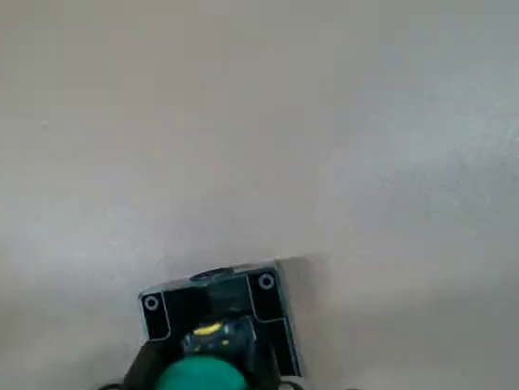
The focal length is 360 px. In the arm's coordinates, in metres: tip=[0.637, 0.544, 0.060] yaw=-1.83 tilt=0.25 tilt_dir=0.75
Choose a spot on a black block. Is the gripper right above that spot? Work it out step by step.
Black block: pixel (278, 330)
Going straight down, the gripper lands at: (210, 354)
Offset right in the image ≈ 0.027 m
Offset up in the image ≈ 0.007 m
Image right, in the arm's axes = (cos(yaw), sin(yaw)) = (cos(-1.83), sin(-1.83)) = (-0.256, -0.967)
Image up, in the arm's axes = (-sin(yaw), cos(yaw)) = (0.967, -0.256)
Move = offset right * image right + offset up * image up = 0.027 * (-0.256, -0.967) + 0.007 * (0.967, -0.256) = (0.000, -0.028) m
Target = tip + move = (0.637, 0.544) + (0.000, -0.028) = (0.637, 0.516) m
Distance to move = sqrt(0.000^2 + (-0.028)^2) = 0.028 m
Lined up (within 0.02 m)? 0.028 >= 0.02, so no
